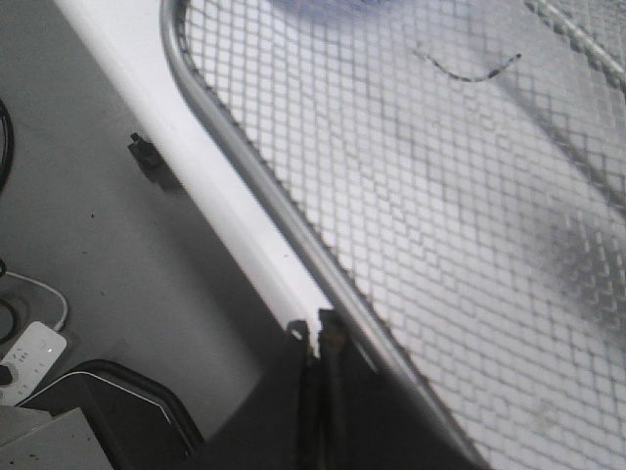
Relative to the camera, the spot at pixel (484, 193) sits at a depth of 0.195 meters.
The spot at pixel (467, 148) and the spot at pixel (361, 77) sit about 0.053 meters from each other.
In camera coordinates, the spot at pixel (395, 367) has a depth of 0.120 meters.
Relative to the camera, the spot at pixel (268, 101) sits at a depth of 0.175 meters.
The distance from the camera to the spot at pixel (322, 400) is 0.094 meters.
